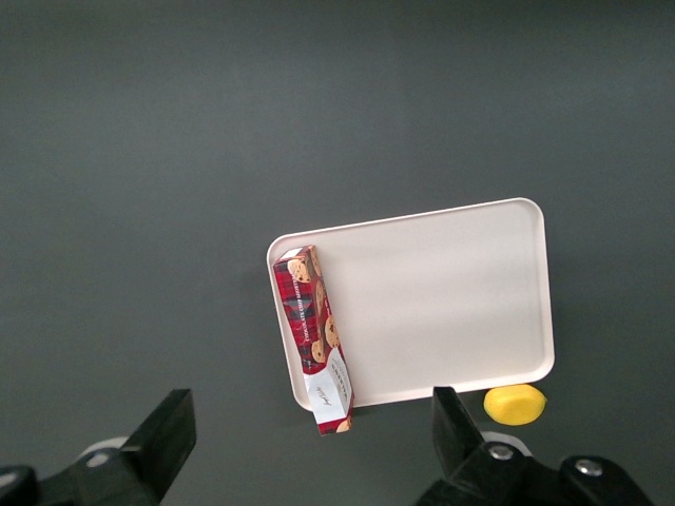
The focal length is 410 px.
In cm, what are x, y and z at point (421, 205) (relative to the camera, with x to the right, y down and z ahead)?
(10.9, -7.2, 55.1)

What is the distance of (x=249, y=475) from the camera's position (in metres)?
0.630

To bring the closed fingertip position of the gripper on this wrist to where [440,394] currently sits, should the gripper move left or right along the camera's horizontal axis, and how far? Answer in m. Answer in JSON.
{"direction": "right", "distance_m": 0.046}

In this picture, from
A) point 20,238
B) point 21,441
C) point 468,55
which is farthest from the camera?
point 21,441

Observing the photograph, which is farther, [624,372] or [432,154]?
[624,372]

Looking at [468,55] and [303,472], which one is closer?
[468,55]

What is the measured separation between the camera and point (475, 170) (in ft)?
1.774

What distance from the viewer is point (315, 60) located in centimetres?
52.2

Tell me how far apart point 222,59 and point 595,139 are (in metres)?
0.496

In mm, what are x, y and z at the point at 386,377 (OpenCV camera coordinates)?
(67, 174, 595)

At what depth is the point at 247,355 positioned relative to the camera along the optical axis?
0.596 m

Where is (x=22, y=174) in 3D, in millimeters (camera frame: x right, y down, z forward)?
(-436, -116, 558)

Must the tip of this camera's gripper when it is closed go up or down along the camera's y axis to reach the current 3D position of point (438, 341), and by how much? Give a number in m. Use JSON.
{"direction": "down", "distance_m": 0.065}

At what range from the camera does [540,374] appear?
22.88 inches

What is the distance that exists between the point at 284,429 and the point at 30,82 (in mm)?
592

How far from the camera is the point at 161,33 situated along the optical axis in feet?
1.711

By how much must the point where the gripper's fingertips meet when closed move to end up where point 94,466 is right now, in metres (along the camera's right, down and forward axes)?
(-0.049, -0.001, -0.063)

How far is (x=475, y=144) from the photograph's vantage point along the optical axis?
0.535 meters

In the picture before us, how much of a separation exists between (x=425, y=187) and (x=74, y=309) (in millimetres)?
530

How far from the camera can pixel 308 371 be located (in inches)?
20.08

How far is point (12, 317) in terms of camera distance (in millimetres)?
595

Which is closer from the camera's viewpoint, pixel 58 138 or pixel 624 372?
pixel 58 138

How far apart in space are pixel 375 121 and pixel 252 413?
45.5cm

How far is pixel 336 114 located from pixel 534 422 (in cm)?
52.4

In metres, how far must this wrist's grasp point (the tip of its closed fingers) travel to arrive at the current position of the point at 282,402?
0.478

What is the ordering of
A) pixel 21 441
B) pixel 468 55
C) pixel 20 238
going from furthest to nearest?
pixel 21 441
pixel 20 238
pixel 468 55
